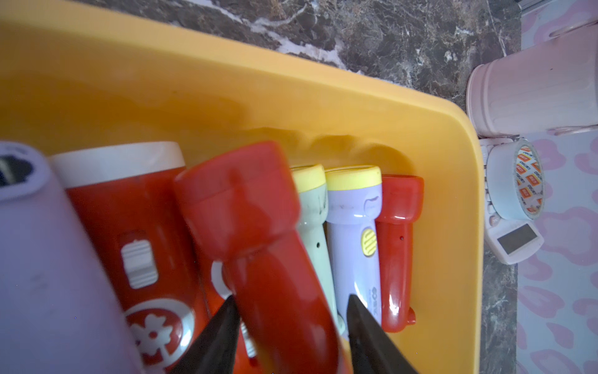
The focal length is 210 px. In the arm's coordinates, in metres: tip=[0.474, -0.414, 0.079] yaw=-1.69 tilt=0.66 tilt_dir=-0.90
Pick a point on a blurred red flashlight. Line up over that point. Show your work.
Blurred red flashlight: at (246, 207)
Going straight down, the gripper lands at: (293, 304)
Gap right in the image ≈ -0.024 m
Gap up in the image ≈ 0.044 m
Image right, in the arm's axes = (cos(yaw), sin(yaw)) = (cos(-1.69), sin(-1.69)) = (-0.119, -0.993)
Image up, in the arm's axes = (-sin(yaw), cos(yaw)) = (0.993, -0.119)
Move = gap right · image right + gap up · image up = -0.024 · (-0.119, -0.993) + 0.044 · (0.993, -0.119) = (0.047, 0.019) m
Goal = tip + move = (0.474, -0.414) + (0.047, 0.019) = (0.521, -0.395) m
Length of the move = √(0.047² + 0.019²) = 0.051 m
Already lined up (within 0.02 m)? 0.051 ≥ 0.02, so no
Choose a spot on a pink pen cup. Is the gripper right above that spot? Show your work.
Pink pen cup: at (533, 97)
Going straight down, the gripper lands at: (293, 304)
Gap right in the image ≈ 0.277 m
Gap up in the image ≈ 0.132 m
Image right, in the arm's axes = (cos(yaw), sin(yaw)) = (cos(-1.69), sin(-1.69)) = (-0.119, -0.993)
Image up, in the arm's axes = (-sin(yaw), cos(yaw)) = (0.993, -0.119)
Move = gap right · image right + gap up · image up = 0.277 · (-0.119, -0.993) + 0.132 · (0.993, -0.119) = (0.098, -0.291) m
Goal = tip + move = (0.474, -0.414) + (0.098, -0.291) = (0.572, -0.705) m
Length of the move = √(0.098² + (-0.291)²) = 0.307 m
Lined up (within 0.02 m)? 0.307 ≥ 0.02, so no
